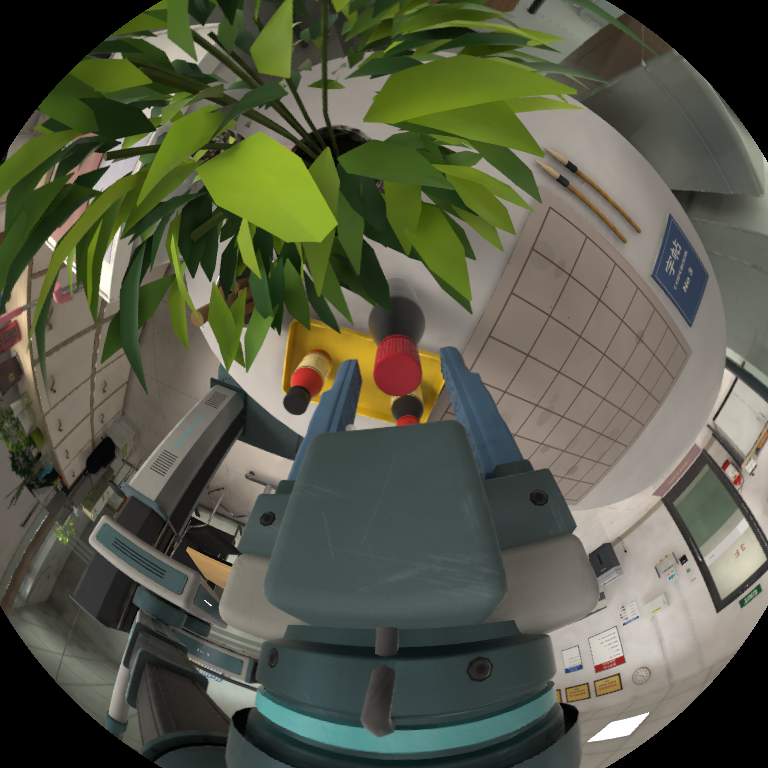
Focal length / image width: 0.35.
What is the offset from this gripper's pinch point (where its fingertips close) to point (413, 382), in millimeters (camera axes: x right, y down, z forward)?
(7, 11, -17)

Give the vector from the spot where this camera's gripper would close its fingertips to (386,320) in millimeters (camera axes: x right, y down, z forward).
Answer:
(-8, -35, 28)

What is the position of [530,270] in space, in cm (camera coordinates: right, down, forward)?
(20.9, -16.2, 31.8)

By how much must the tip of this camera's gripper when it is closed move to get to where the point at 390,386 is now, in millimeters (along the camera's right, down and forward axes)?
(-6, 14, -15)

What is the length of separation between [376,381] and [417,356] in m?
0.028

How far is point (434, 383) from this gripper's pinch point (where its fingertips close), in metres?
0.259

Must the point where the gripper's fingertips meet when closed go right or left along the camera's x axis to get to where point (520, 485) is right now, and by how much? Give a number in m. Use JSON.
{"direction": "right", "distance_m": 0.023}

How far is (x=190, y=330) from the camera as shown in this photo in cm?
119.9

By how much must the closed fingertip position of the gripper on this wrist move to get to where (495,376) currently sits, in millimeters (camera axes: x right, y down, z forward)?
(170, 0, 238)

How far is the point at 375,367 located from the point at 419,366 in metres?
0.024

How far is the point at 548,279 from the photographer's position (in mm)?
322

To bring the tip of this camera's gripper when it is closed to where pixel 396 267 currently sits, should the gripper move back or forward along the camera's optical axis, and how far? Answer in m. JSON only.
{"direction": "forward", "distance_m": 0.167}

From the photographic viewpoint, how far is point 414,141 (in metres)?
0.084

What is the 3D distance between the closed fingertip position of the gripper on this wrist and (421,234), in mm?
112

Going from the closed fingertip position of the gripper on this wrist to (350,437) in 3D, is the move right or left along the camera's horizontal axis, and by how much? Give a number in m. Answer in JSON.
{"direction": "left", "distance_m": 0.016}

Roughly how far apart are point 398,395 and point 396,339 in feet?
0.114

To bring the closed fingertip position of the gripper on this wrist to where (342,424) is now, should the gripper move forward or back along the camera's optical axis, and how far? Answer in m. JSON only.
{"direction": "back", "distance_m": 0.056}

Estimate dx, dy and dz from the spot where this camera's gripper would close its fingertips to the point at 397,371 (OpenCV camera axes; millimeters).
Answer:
(-3, 5, -20)

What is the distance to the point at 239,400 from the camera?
3.452ft

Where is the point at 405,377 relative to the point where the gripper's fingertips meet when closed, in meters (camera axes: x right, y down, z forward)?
(0.002, 0.008, -0.018)
